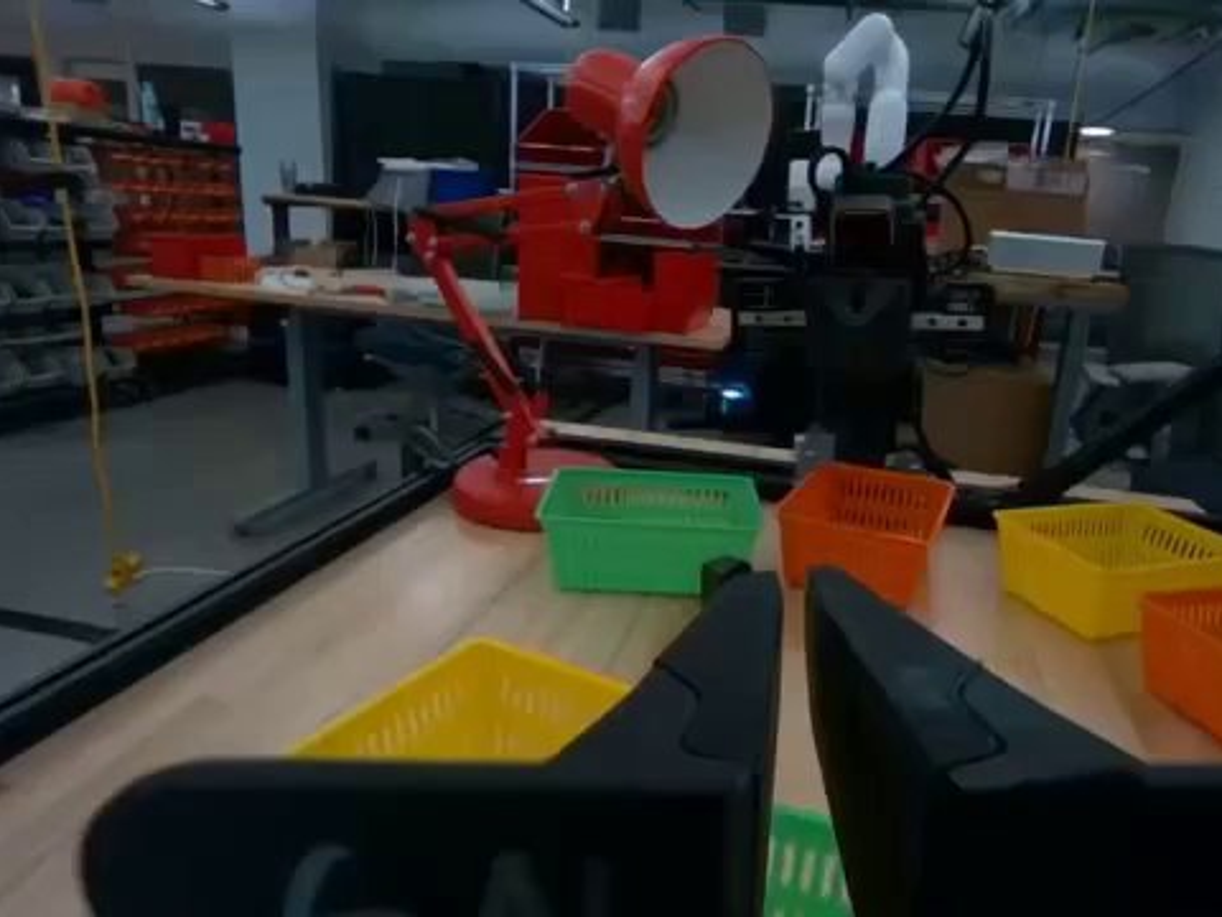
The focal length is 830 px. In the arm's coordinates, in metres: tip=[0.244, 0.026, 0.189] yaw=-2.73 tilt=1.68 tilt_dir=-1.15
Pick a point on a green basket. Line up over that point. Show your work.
Green basket: pixel (635, 523)
Spot straight below the gripper: below the picture
Gap right in the picture ≈ -0.061 m
Gap up in the picture ≈ 0.422 m
Picture right, in the arm's axes = (cos(yaw), sin(yaw)) = (cos(-2.73), sin(-2.73)) = (-0.916, -0.400)
Picture up, in the arm's axes = (-sin(yaw), cos(yaw)) = (0.400, -0.916)
Move = gap right · picture right + gap up · picture up = -0.061 · (-0.916, -0.400) + 0.422 · (0.400, -0.916) = (0.225, -0.362) m
Target = tip + move = (0.244, 0.026) + (0.225, -0.362) = (0.469, -0.336) m
Length of the move = √(0.225² + (-0.362)²) = 0.426 m
Already lined up (within 0.02 m)? 0.426 ≥ 0.02, so no
